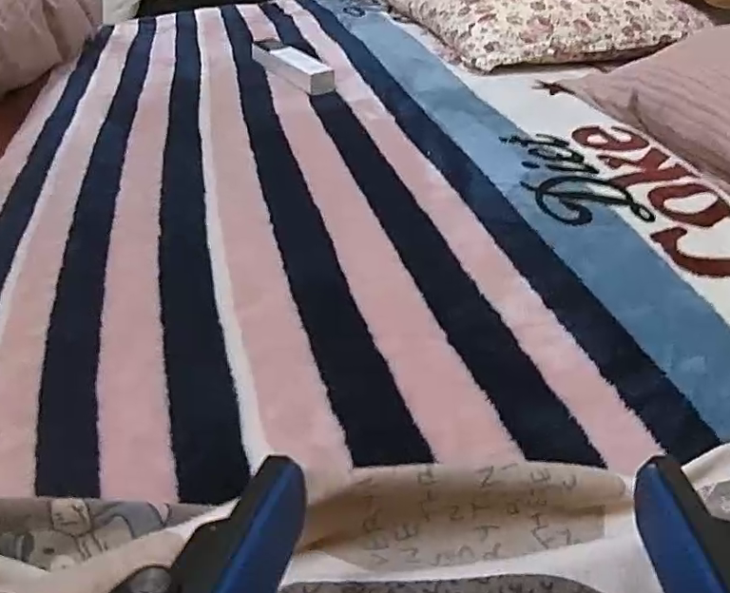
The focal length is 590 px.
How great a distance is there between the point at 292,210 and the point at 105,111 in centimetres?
30.3

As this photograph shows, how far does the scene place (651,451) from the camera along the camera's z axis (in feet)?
0.751

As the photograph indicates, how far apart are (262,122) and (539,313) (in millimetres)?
322

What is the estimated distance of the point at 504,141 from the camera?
0.470 m

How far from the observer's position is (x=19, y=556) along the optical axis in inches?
6.67

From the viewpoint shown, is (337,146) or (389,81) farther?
(389,81)

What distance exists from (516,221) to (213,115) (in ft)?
1.013

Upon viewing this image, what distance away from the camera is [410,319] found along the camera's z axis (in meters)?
0.301

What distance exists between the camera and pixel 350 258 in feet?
1.126

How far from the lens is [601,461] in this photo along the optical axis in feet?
0.743

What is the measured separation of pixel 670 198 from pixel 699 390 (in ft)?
0.667

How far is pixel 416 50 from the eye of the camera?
2.220 ft

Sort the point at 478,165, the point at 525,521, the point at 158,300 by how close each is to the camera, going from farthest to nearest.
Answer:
the point at 478,165 → the point at 158,300 → the point at 525,521

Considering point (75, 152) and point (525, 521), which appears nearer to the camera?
point (525, 521)

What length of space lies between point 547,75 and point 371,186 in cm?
33.6

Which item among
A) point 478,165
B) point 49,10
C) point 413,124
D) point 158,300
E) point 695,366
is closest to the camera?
point 695,366

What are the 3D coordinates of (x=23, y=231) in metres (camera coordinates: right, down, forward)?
(-0.249, -0.047, 0.368)

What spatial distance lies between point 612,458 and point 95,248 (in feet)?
1.064

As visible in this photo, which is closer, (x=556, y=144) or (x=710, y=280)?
(x=710, y=280)

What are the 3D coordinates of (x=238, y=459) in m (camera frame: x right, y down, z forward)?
(-0.054, 0.066, 0.231)

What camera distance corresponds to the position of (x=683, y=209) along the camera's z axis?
1.281 feet

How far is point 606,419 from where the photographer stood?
24.5cm

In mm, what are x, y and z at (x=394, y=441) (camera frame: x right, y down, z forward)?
(12, 60, 239)
